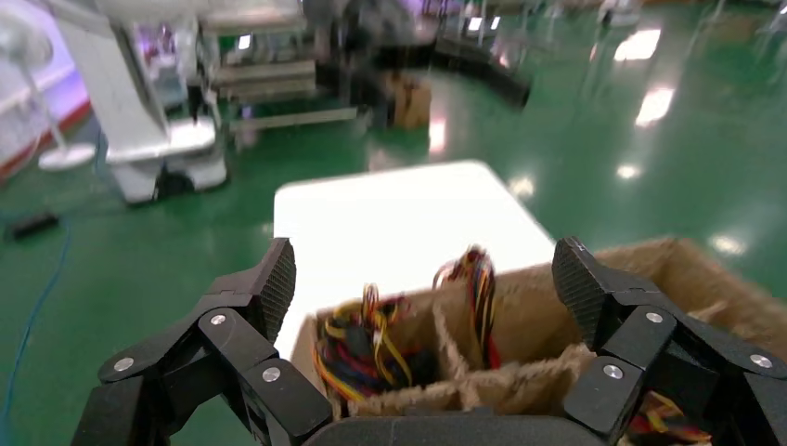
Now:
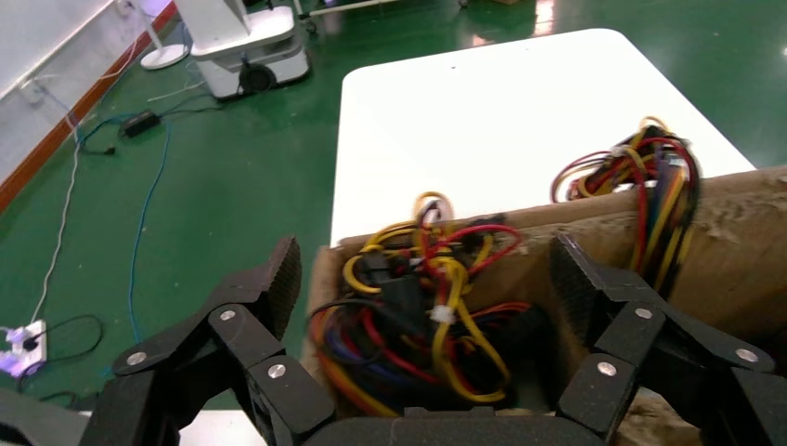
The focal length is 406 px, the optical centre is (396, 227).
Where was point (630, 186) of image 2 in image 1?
[465, 278]
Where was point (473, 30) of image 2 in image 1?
[379, 147]
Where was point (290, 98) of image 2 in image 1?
[206, 204]
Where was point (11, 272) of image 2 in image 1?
out of view
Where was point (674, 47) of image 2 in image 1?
[533, 169]
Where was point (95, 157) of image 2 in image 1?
out of view
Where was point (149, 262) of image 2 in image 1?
[34, 377]
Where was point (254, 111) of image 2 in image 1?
[168, 215]
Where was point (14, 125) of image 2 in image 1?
out of view
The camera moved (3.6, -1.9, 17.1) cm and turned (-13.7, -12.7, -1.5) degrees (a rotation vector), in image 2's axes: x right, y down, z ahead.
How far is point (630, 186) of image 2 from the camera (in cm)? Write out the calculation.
Same point in image 1: (465, 278)
Lens distortion: small
Without the rotation = (465, 278) rotated by (13.7, 12.7, 1.5) degrees = (563, 183)
Shift in x = 563 - 630 = -67 px
Pixels from centre = 563 - 396 = 167 px
Depth = (focal length · move right - pixels from centre · move ahead) / shift = (406 · 3.6 - 167 · 17.1) / (-67) = (1461.6 - 2855.7) / (-67) = -1394.1 / (-67) = 20.8 cm
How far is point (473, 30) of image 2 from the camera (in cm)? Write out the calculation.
Same point in image 1: (379, 147)
Lens distortion: small
Without the rotation = (379, 147) rotated by (13.7, 12.7, 1.5) degrees = (476, 37)
Shift in y = 37 - 30 = 7 px, too small to triangulate
Estimated depth ≈ 249.1 cm
